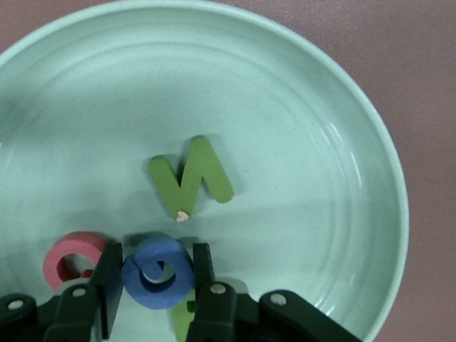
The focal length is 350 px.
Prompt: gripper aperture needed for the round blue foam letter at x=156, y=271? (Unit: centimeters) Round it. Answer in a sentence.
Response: The width of the round blue foam letter at x=156, y=271 is 3cm.

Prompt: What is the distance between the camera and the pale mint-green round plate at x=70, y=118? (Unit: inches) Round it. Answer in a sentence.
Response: The camera sees the pale mint-green round plate at x=70, y=118 at a depth of 6in.

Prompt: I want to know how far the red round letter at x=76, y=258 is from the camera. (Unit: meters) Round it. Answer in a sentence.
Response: In this image, the depth of the red round letter at x=76, y=258 is roughly 0.16m.

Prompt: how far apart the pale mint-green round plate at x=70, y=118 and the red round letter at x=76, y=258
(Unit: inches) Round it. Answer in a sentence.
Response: The straight-line distance between the pale mint-green round plate at x=70, y=118 and the red round letter at x=76, y=258 is 3in.

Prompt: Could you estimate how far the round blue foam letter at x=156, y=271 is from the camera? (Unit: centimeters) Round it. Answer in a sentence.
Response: From where the picture was taken, the round blue foam letter at x=156, y=271 is about 15cm away.

